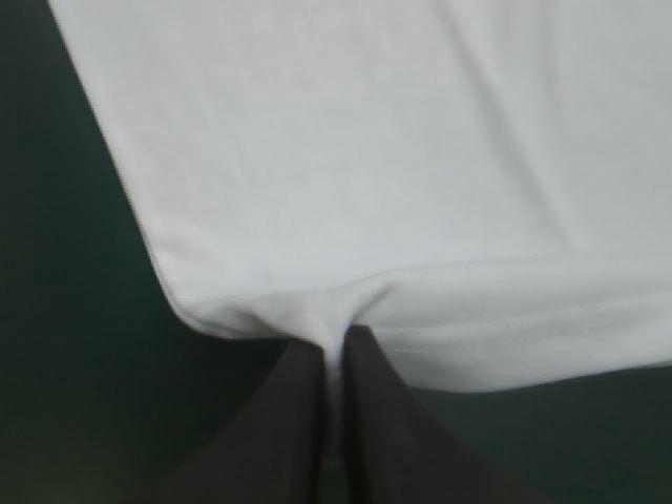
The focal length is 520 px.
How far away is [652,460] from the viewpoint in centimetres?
20.7

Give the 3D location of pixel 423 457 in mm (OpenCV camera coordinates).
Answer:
(12, 30, 68)

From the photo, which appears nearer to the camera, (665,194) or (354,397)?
(354,397)

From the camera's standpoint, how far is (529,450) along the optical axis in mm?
205

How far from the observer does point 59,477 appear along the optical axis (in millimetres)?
190

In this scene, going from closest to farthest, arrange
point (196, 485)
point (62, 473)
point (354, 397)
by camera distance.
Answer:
point (196, 485), point (354, 397), point (62, 473)

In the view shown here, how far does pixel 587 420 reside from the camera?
0.21m

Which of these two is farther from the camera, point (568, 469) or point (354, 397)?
point (568, 469)

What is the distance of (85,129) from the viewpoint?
222 mm

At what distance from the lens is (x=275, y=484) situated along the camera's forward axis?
61mm

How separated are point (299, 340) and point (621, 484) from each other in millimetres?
172

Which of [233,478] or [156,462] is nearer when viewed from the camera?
[233,478]

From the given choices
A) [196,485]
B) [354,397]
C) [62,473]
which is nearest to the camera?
[196,485]

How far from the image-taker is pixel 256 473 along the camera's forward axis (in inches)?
2.52

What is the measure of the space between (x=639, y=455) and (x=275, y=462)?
20.0cm

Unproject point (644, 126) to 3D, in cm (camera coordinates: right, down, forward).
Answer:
(14.5, -4.6, 24.3)

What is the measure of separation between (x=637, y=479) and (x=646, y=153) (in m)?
0.14

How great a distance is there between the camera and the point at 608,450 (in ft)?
0.68

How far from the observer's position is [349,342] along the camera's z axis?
0.346 feet

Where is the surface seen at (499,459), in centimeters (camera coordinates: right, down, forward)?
(6.5, 9.1, 20.4)
